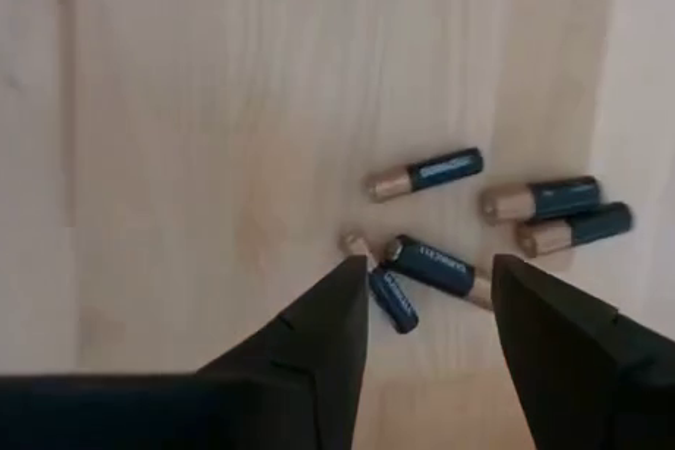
[INFO] tool tip to the loose batteries at 425,173 along axis: 2.2 inches
